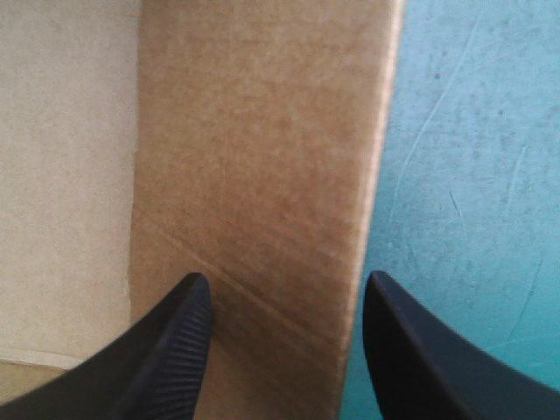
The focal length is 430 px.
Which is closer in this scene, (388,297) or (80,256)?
(388,297)

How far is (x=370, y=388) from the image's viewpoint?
0.211 m

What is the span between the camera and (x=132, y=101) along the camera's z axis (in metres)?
0.192

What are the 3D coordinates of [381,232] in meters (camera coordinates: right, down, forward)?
(0.047, 0.019, 0.198)

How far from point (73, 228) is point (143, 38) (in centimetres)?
9.3

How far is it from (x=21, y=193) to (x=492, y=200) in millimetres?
214

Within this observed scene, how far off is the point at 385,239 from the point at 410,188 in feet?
0.085

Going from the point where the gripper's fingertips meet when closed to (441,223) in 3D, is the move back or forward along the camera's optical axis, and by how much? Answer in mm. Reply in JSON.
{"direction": "forward", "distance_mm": 73}

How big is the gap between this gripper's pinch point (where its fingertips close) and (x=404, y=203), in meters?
0.095

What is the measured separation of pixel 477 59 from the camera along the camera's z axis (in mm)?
184

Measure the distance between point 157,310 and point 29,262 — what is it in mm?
144

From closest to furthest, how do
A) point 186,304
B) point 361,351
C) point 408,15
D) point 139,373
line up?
point 139,373 → point 186,304 → point 408,15 → point 361,351

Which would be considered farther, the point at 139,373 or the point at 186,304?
the point at 186,304

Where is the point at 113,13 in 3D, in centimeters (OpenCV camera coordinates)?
(-7.1, -7.6, 18.8)

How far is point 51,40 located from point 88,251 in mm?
96

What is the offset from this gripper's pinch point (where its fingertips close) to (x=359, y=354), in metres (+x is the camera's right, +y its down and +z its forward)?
(0.037, 0.047, 0.085)

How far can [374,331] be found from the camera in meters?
0.108

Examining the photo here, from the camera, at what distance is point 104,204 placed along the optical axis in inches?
7.92

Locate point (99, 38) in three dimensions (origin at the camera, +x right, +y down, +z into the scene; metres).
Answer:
(-0.078, -0.066, 0.190)

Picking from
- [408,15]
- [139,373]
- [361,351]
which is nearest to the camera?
[139,373]

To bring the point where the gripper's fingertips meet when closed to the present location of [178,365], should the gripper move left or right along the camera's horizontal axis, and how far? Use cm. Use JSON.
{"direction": "left", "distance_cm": 2.2}

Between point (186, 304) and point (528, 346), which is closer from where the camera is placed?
point (186, 304)

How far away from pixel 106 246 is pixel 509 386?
0.590 feet

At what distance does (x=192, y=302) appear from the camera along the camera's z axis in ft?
0.330

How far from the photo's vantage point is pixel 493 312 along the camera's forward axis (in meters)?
0.201

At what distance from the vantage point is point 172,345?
86 mm

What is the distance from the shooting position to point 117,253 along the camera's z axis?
0.671 feet
